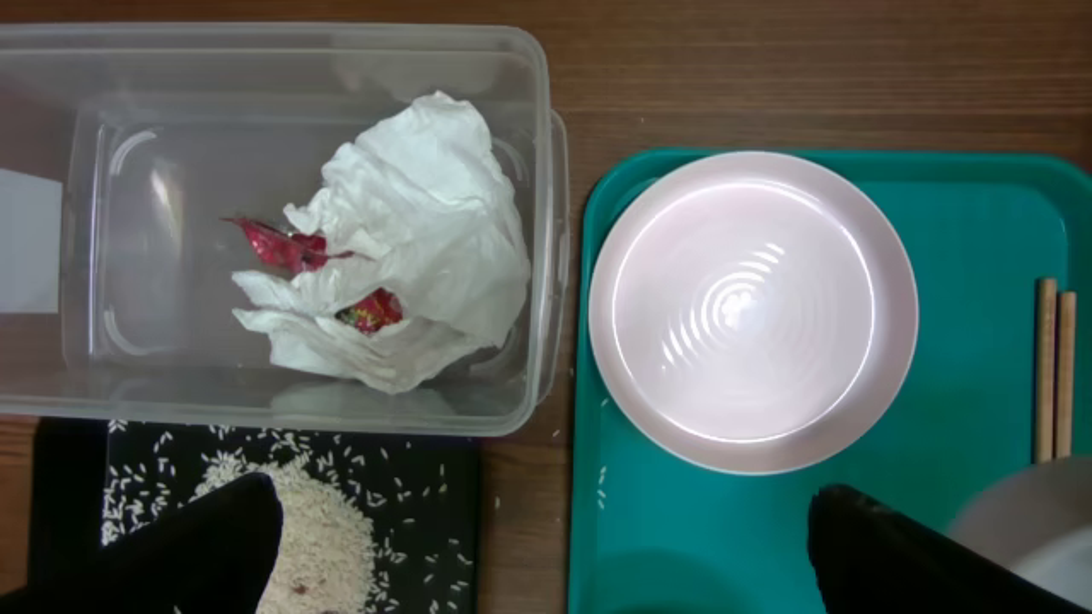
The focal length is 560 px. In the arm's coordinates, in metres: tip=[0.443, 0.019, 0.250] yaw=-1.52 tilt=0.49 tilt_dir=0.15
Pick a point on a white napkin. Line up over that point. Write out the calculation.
White napkin: at (412, 207)
Where the gripper would land: (566, 377)
Offset right in the image ~ -0.092 m
Offset up in the image ~ 0.101 m
Image right, in the arm's axes = (cos(yaw), sin(yaw)) = (cos(-1.52), sin(-1.52)) = (0.051, -0.999)
Image up, in the arm's axes = (-sin(yaw), cos(yaw)) = (0.999, 0.051)
Move = offset right * image right + offset up * image up = -0.092 * (0.051, -0.999) + 0.101 * (0.999, 0.051) = (0.096, 0.097) m
New position = tip + move = (0.443, 0.019) + (0.096, 0.097) = (0.539, 0.116) m
Length of the move = sqrt(0.096**2 + 0.097**2) = 0.136 m
Lined up already (within 0.02 m)? 0.136 >= 0.02, so no
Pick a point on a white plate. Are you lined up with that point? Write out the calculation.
White plate: at (753, 301)
Where the gripper would land: (566, 377)
Offset right in the image ~ 0.111 m
Offset up in the image ~ 0.048 m
Image right, in the arm's axes = (cos(yaw), sin(yaw)) = (cos(-1.52), sin(-1.52)) = (0.051, -0.999)
Image up, in the arm's axes = (-sin(yaw), cos(yaw)) = (0.999, 0.051)
Move = offset right * image right + offset up * image up = 0.111 * (0.051, -0.999) + 0.048 * (0.999, 0.051) = (0.054, -0.108) m
New position = tip + move = (0.443, 0.019) + (0.054, -0.108) = (0.497, -0.089) m
Length of the move = sqrt(0.054**2 + (-0.108)**2) = 0.121 m
Lined up (within 0.02 m)? 0.121 >= 0.02, so no
